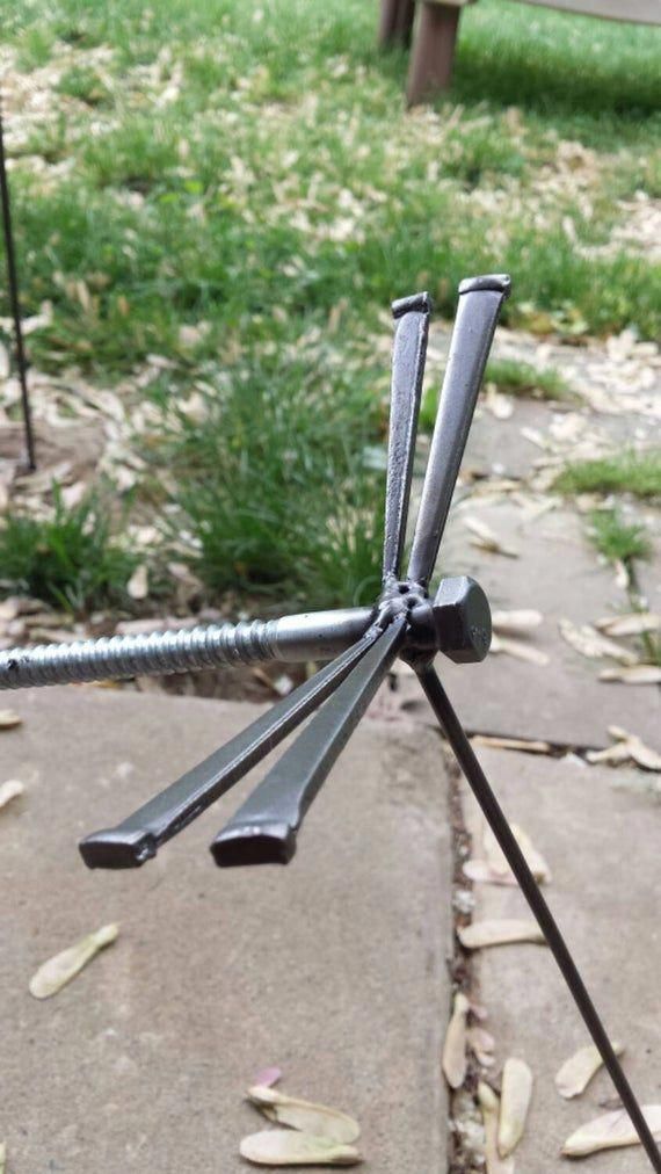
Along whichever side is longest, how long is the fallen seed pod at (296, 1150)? About 4.3 centimeters, I think.
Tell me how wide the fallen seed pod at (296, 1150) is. roughly 1.1 centimeters
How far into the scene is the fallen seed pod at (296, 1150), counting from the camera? The depth is 64.8 centimeters.
